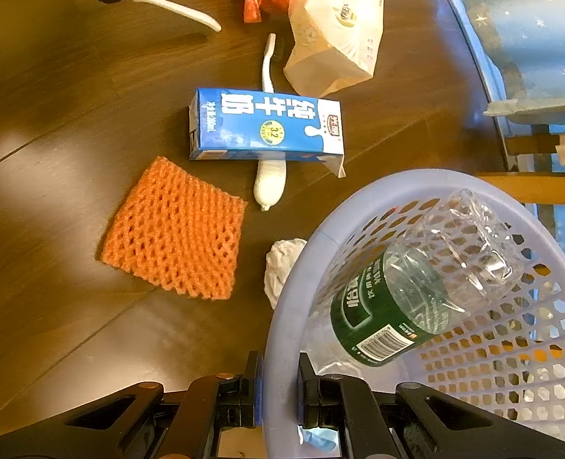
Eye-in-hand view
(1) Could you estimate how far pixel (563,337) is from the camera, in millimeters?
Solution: ~163 mm
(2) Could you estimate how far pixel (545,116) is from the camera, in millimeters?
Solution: ~497 mm
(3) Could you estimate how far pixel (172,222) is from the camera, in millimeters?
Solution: ~238 mm
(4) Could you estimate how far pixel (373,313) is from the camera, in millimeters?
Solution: ~161 mm
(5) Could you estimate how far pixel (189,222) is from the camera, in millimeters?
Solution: ~246 mm
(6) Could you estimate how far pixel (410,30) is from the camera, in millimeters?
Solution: ~493 mm
